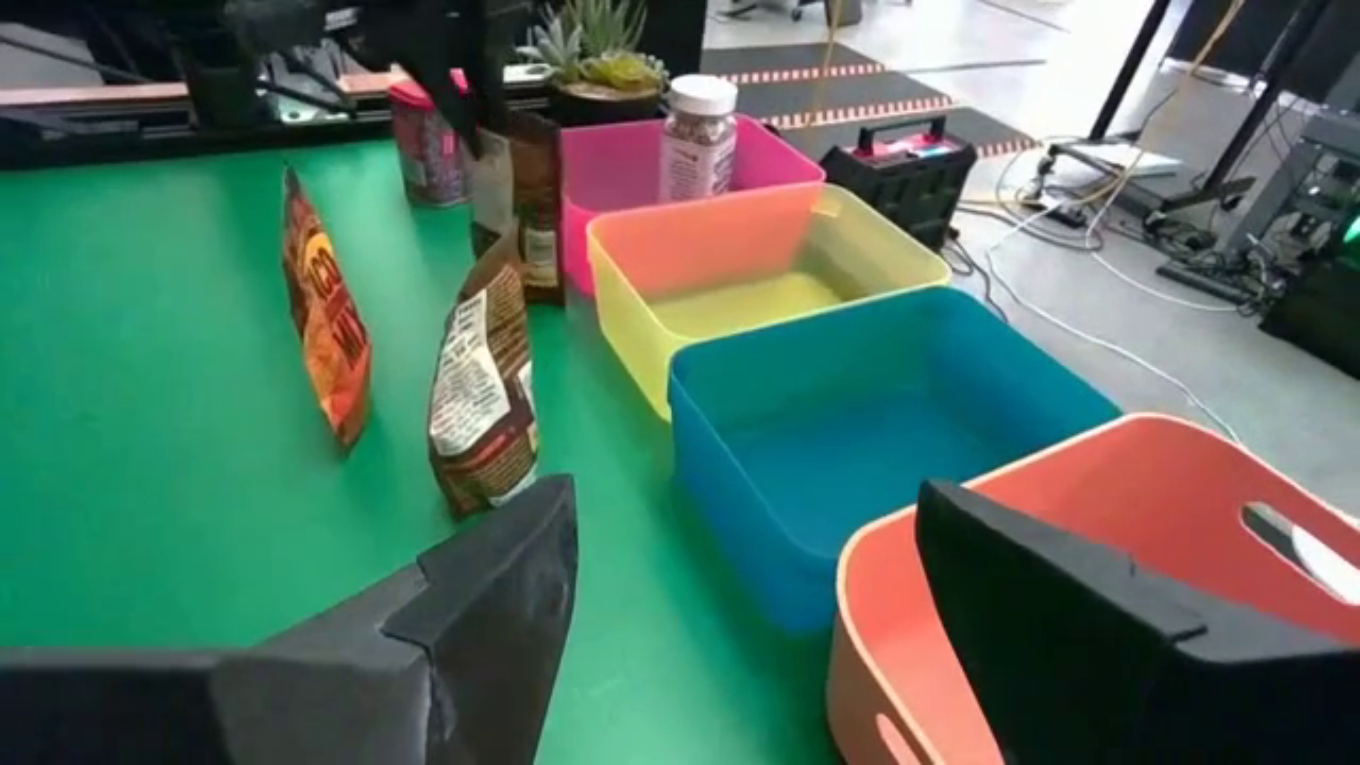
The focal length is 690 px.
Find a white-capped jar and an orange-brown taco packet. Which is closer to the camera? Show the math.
White-capped jar: pixel (702, 124), depth ≈ 46.1 cm
Orange-brown taco packet: pixel (336, 351), depth ≈ 30.7 cm
Depths: 30.7 < 46.1
Closer: orange-brown taco packet
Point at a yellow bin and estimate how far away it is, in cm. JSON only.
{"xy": [729, 264], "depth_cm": 46.8}
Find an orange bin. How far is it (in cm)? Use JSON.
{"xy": [1144, 485], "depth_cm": 30.3}
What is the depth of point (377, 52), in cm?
32.8
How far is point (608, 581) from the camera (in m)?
0.30
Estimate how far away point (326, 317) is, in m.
0.30
